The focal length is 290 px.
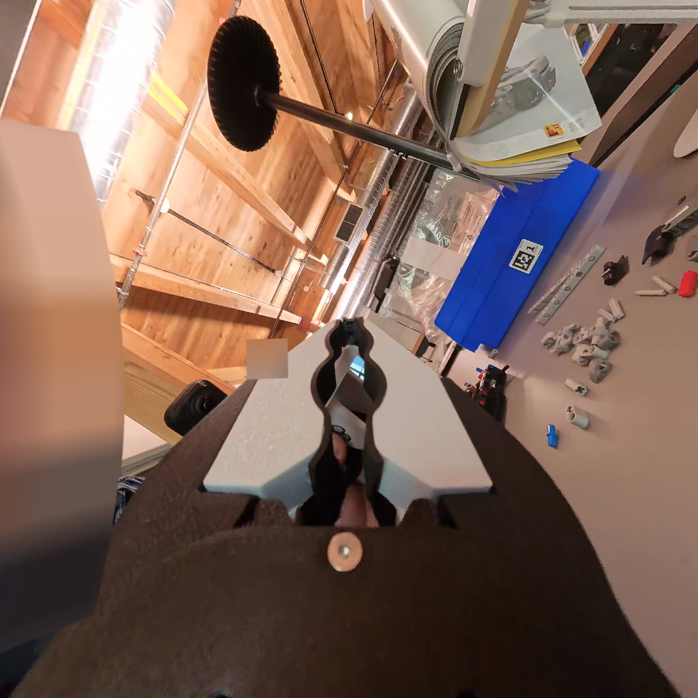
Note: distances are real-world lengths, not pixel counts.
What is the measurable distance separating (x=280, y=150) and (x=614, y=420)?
4.481m

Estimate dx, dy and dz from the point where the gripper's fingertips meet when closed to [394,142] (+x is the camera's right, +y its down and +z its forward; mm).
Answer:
(159, -713, 881)

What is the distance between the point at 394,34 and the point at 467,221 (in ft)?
0.753

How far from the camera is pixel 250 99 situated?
46.29 inches

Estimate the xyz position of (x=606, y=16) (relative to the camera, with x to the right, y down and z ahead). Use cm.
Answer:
(17.0, -21.9, 19.3)

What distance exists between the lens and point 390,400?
86 mm

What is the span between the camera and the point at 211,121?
271.9 cm

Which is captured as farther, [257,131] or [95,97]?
[95,97]

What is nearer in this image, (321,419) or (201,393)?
(321,419)

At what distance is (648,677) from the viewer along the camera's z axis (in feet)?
0.133

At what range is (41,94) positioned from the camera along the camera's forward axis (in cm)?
170.4

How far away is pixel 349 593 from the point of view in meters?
0.045

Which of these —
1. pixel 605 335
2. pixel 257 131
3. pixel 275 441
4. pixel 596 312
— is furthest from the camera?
pixel 257 131

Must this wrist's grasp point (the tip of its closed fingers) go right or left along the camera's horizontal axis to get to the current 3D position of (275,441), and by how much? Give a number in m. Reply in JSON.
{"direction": "left", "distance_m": 0.019}

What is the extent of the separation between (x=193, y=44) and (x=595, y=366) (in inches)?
137.77

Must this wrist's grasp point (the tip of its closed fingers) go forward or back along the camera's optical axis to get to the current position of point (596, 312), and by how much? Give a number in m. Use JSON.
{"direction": "forward", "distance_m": 0.079}

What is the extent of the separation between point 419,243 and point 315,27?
4.585m

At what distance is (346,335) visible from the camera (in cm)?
13.5

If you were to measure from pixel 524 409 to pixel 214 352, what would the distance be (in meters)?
4.641

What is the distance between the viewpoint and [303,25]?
3198mm

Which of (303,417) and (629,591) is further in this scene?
(629,591)

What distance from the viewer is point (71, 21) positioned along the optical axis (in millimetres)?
1467

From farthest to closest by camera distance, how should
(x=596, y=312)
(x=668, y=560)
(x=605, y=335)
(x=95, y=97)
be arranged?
(x=95, y=97)
(x=596, y=312)
(x=605, y=335)
(x=668, y=560)

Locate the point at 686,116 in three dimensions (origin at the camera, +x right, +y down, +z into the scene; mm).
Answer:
(284, -195, 247)

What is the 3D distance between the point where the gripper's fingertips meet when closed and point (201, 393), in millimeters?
159

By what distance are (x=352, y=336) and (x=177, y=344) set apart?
13.469 feet

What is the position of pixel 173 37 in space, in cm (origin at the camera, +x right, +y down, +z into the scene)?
(-129.8, -231.2, 217.2)
